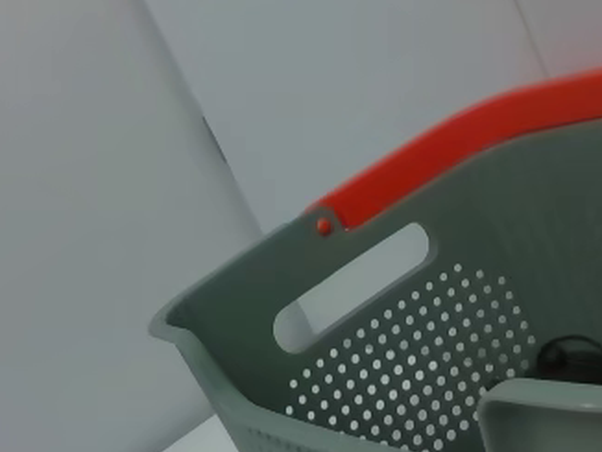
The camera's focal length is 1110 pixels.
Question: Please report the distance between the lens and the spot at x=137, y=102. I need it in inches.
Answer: around 37.5 inches

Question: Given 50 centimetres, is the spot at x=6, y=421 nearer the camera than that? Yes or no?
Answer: no

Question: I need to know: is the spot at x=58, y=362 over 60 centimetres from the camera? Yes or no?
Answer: yes

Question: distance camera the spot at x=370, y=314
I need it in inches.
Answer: around 24.7 inches

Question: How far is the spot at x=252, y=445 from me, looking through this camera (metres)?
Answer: around 0.510 metres

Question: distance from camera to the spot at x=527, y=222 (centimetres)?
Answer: around 64.4 centimetres

